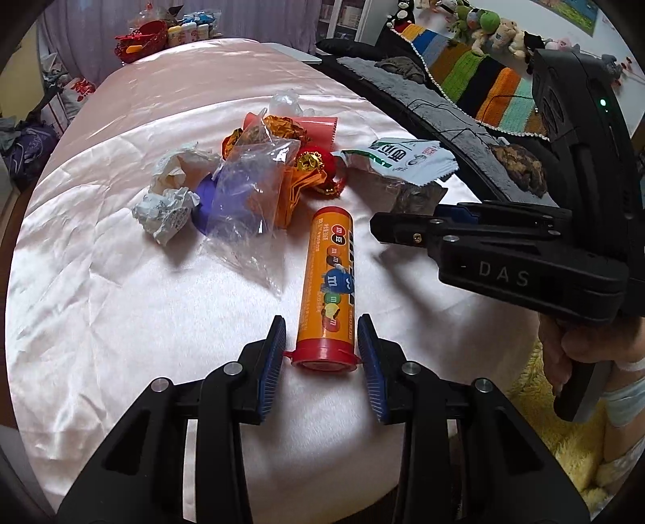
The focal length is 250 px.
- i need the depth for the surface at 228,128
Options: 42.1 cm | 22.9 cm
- 22.9 cm
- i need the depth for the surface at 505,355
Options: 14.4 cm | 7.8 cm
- 14.4 cm
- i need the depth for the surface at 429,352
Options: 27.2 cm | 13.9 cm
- 13.9 cm
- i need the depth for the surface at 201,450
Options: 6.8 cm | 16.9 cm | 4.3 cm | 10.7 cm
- 4.3 cm
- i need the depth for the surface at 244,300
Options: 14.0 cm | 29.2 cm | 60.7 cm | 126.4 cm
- 14.0 cm
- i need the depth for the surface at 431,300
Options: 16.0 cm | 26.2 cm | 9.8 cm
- 16.0 cm
